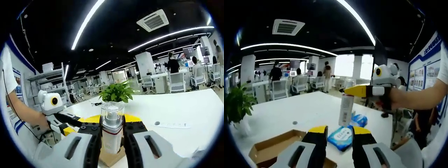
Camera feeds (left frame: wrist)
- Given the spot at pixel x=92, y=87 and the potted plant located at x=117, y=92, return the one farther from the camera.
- The spot at pixel x=92, y=87 is farther.
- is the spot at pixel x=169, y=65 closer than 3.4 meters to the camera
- yes
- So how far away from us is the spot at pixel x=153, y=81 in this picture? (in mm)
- 2936 millimeters from the camera.
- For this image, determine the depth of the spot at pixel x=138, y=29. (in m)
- About 2.033 meters from the camera.
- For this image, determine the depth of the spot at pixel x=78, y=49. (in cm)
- 268.7 centimeters or so.
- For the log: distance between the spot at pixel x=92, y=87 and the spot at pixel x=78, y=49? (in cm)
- Best guess: 372.9 centimeters.
